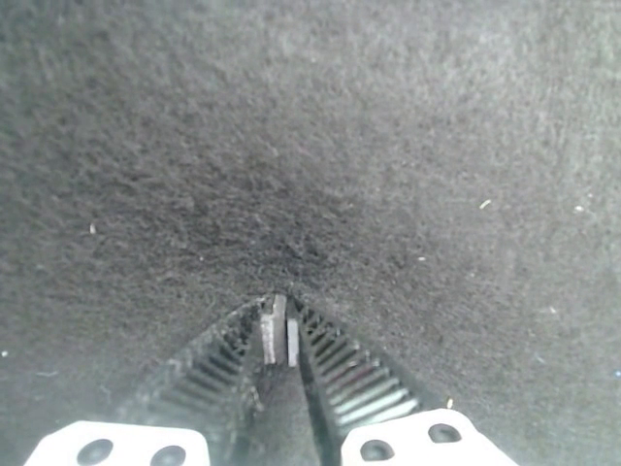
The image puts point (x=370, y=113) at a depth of 9.8 centimetres.
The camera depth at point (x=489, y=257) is 10.7 centimetres.
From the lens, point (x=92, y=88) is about 10.0 centimetres away.
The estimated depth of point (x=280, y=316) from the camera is 11.6 centimetres.
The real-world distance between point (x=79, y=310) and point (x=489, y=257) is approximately 10.5 centimetres.
